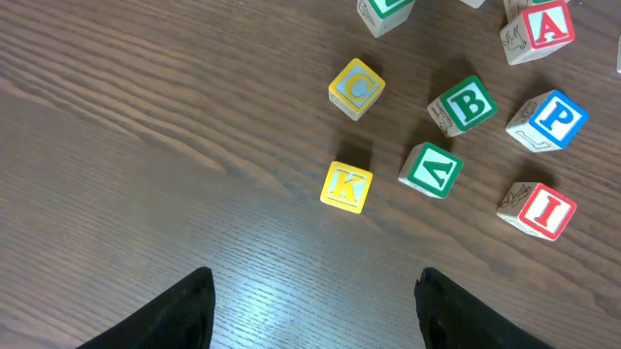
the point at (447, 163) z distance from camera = 0.215 m
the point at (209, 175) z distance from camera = 0.257 m
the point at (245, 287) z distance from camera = 0.254 m
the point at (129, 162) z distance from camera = 0.262 m
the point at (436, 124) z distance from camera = 0.246 m
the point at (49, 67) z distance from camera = 0.268 m
